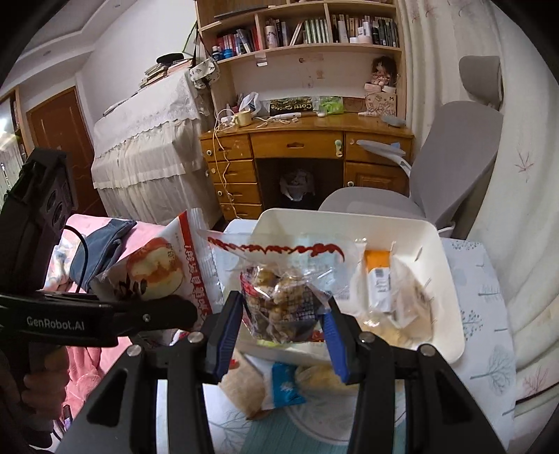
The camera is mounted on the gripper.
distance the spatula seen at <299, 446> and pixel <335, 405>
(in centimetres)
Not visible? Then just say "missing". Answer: missing
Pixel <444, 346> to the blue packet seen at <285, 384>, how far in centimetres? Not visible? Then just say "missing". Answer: 21.5 cm
